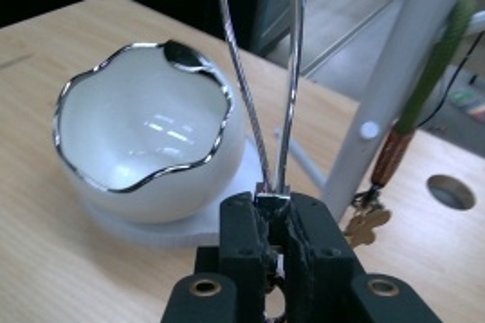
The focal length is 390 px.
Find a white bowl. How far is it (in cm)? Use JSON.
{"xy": [148, 127], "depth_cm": 32.0}
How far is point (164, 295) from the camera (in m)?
0.28
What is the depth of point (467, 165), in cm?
42.7
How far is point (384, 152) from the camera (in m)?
0.21
